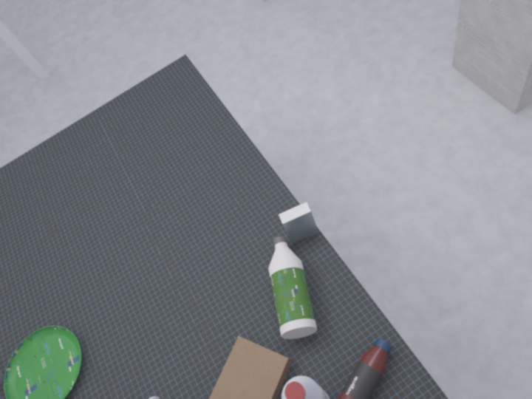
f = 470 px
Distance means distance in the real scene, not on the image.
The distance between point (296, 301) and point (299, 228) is 16.1 centimeters.
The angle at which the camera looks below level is 57°.
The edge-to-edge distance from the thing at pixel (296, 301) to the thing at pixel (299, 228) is 0.5 centimeters.
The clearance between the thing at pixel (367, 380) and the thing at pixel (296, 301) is 9.4 centimeters.
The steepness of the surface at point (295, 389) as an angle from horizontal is 0°.
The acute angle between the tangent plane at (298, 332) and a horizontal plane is 90°.
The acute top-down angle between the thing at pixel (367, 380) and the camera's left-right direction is 55°.
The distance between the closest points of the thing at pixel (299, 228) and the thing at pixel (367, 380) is 25.9 centimeters.
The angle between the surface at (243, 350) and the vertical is 90°.
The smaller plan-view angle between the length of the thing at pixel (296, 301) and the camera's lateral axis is 80°.
